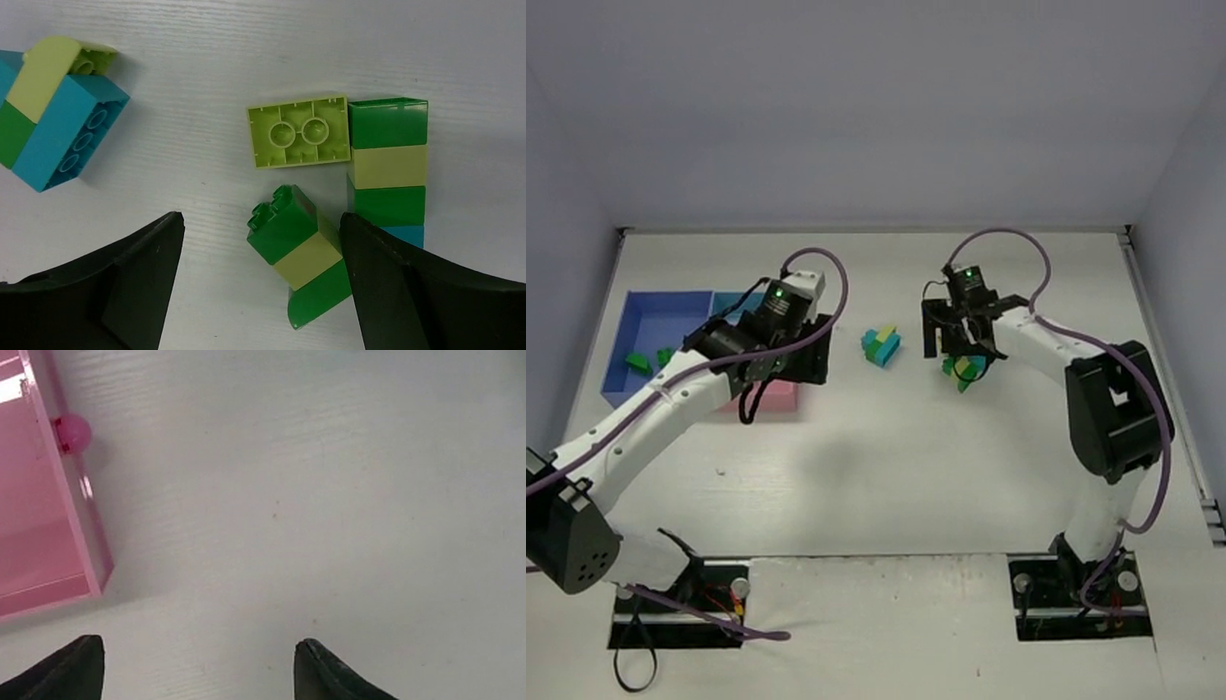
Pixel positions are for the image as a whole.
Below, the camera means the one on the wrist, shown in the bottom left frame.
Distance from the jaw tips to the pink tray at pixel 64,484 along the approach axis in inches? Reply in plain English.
About 3.6 inches along the axis.
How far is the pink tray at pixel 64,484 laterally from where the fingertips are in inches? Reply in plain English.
It's 2.3 inches to the left.
